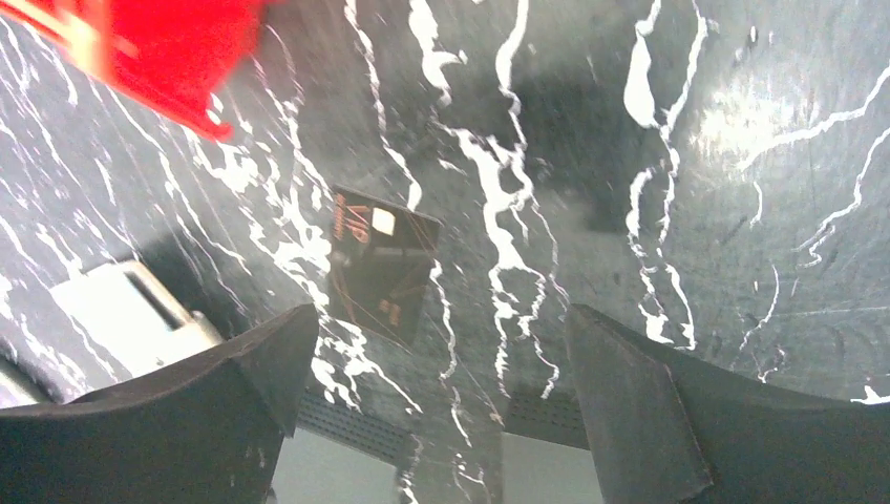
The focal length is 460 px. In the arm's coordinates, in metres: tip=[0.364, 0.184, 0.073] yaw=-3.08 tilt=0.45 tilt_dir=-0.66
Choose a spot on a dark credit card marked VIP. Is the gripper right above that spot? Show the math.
Dark credit card marked VIP: at (381, 257)
Going straight down, the gripper lands at: (484, 233)
Gap right in the image ≈ -0.050 m
Gap up in the image ≈ -0.023 m
Image right, in the arm's axes = (cos(yaw), sin(yaw)) = (cos(-3.08), sin(-3.08)) = (-0.998, -0.062)
Image up, in the arm's axes = (-sin(yaw), cos(yaw)) = (0.062, -0.998)
Move = gap right × image right + gap up × image up = -0.050 × (-0.998, -0.062) + (-0.023) × (0.062, -0.998) = (0.048, 0.026) m
Target = tip + move = (0.364, 0.184) + (0.048, 0.026) = (0.412, 0.210) m
Length of the move = √(0.048² + 0.026²) = 0.055 m
Lined up (within 0.02 m)? 0.055 ≥ 0.02, so no
